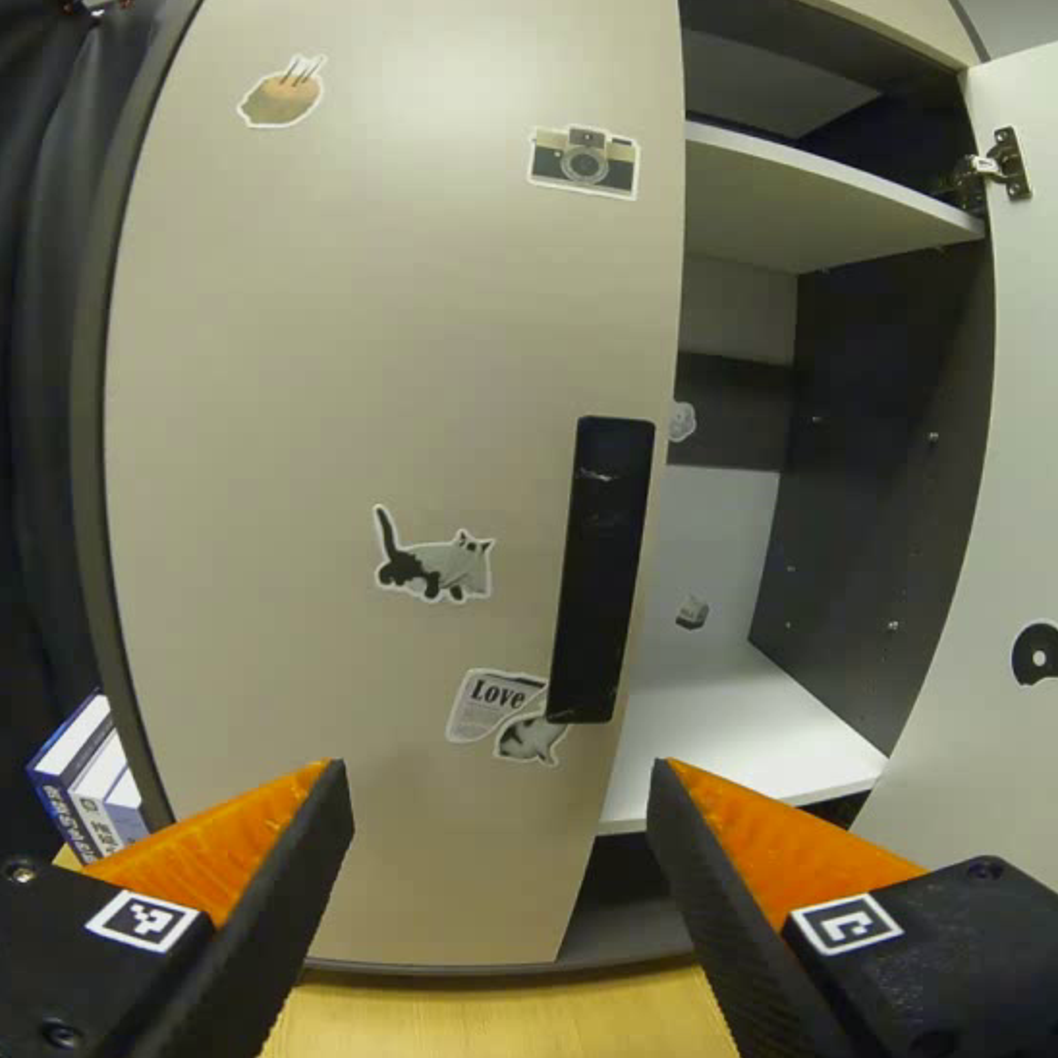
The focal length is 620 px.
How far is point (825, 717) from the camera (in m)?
0.452
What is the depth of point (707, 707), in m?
0.477
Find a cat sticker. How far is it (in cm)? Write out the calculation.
Position in the image: (423, 568)
Edge pixels: (378, 545), (491, 579)
Apparent size = √((491 − 378)² + (579 − 545)²) = 118 px
Actual size ≈ 5.0 cm
Depth = focal length × actual size / apparent size = 620 × 5.0 / 118 = 26.3 cm
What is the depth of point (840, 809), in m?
0.413
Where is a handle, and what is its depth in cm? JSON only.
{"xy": [612, 439], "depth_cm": 21.9}
